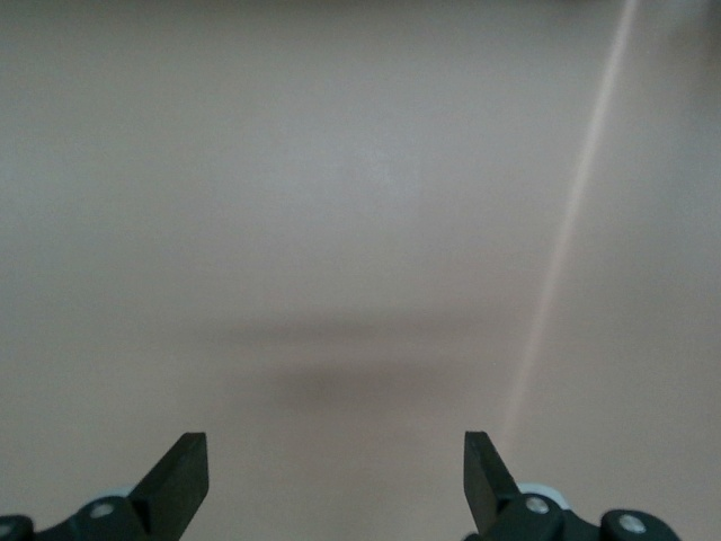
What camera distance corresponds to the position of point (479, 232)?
58.5 cm

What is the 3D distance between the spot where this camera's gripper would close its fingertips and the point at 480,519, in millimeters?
57

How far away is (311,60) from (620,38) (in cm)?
40.2

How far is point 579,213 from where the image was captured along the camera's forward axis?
23.04 inches

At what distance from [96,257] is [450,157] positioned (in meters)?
0.487

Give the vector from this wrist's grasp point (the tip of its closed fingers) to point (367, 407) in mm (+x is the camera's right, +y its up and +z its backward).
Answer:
(16, -121, -441)

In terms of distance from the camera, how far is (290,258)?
1.911ft

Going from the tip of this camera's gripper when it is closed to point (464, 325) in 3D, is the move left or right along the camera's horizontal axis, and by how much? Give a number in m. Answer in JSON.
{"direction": "right", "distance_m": 0.148}

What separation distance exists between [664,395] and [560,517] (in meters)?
0.649

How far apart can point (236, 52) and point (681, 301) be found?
2.247 ft

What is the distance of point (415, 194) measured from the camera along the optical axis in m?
0.578

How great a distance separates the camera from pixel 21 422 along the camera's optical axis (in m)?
0.595

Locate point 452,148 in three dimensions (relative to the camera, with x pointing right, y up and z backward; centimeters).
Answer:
(11.6, 16.7, -57.2)

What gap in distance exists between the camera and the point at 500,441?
61.5 centimetres

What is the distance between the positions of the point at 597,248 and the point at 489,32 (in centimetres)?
31.9

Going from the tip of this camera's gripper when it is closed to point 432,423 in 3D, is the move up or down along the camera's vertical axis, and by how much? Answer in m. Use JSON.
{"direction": "down", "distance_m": 0.145}

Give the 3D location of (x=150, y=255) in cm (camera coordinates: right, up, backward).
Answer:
(-28.4, 2.7, -57.7)

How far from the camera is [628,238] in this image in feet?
1.936

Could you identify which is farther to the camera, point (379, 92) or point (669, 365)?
point (669, 365)

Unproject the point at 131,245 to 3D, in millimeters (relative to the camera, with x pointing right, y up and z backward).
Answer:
(-308, 40, -575)

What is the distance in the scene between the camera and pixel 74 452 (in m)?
0.602

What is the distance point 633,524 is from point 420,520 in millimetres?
609

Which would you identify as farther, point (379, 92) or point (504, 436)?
point (504, 436)

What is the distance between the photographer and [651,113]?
574mm
